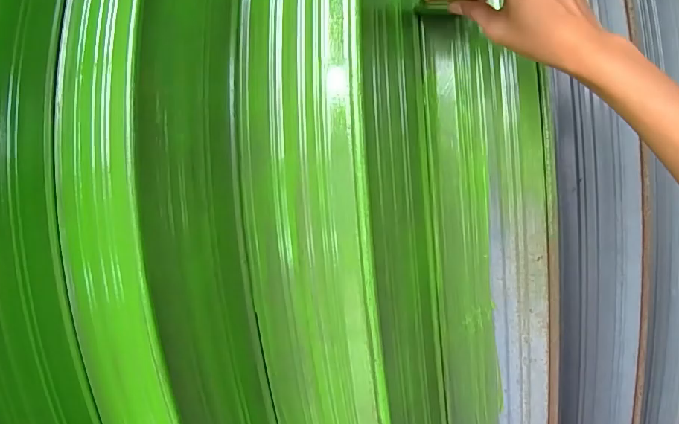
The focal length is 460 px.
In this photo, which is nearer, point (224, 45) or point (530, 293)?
point (224, 45)

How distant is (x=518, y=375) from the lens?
15.28 inches

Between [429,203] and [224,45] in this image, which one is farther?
[429,203]

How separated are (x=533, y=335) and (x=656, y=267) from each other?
10.64 inches

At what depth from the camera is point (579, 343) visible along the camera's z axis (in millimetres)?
460

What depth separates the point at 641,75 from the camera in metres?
0.218

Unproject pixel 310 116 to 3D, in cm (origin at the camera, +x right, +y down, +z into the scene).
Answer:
(-2.3, -7.0, 33.4)

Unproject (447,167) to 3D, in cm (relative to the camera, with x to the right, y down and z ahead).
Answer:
(9.3, -4.0, 39.8)

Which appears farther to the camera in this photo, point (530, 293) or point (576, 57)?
point (530, 293)

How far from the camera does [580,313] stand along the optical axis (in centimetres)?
46.0

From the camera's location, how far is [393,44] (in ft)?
1.184

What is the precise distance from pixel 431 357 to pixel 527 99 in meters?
0.251

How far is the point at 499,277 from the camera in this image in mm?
391

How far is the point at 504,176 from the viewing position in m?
0.385

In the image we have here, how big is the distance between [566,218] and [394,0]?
0.987 feet

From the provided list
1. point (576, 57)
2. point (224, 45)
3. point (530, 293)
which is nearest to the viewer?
point (576, 57)

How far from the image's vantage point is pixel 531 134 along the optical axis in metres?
0.380

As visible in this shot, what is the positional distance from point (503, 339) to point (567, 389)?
169 mm

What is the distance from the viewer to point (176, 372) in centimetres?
28.3

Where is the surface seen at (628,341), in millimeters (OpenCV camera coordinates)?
(325, 142, 431)

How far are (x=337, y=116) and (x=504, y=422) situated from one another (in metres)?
0.324

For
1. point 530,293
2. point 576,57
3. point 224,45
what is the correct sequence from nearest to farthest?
point 576,57
point 224,45
point 530,293

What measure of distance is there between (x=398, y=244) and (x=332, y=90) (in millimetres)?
129
